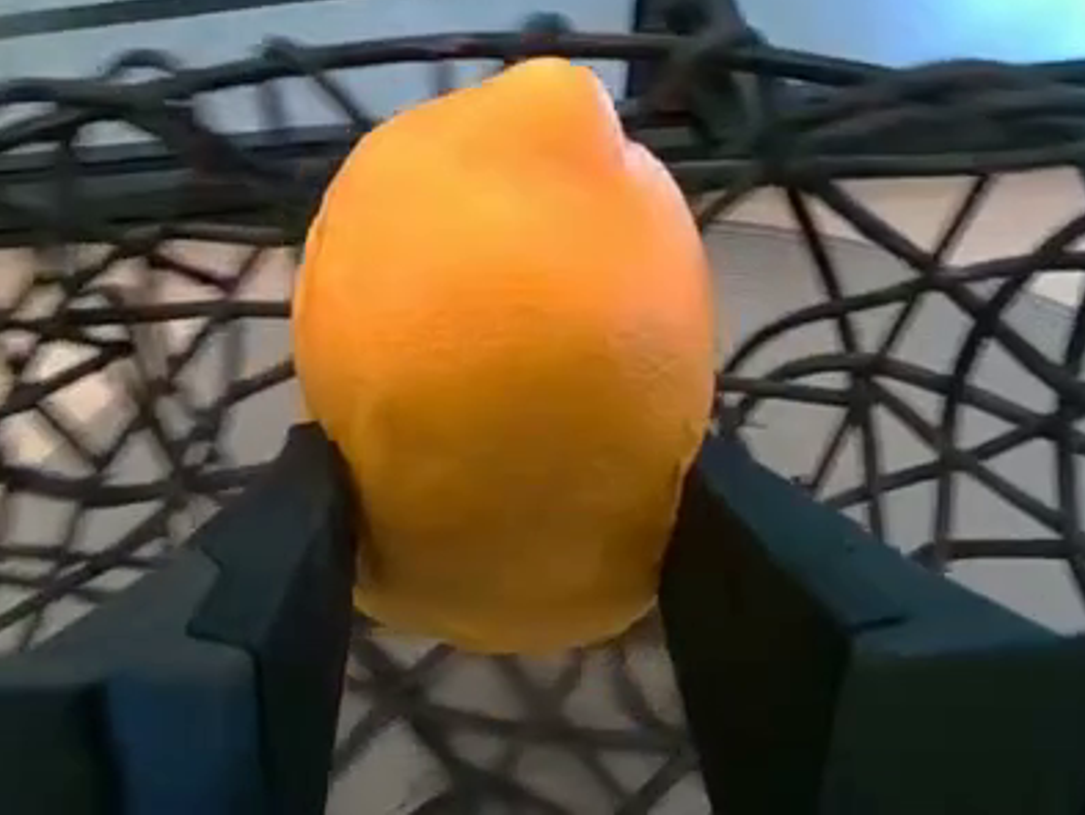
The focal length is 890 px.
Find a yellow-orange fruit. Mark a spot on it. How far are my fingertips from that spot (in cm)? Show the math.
Where the fingertips would meet: at (499, 472), depth ≈ 10.9 cm
Yellow-orange fruit: at (502, 348), depth ≈ 8.3 cm
Forward = object depth - fingertip depth = 8.3 - 10.9 = -2.6 cm
Right of the fingertips ≈ -0.2 cm
Down from the fingertips ≈ -1.6 cm
Total distance = √(forward² + right² + down²) = √((-2.6)² + (-0.2)² + (-1.6)²) = 3.1 cm
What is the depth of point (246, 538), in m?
0.073
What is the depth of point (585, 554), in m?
0.095
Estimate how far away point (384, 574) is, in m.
0.098
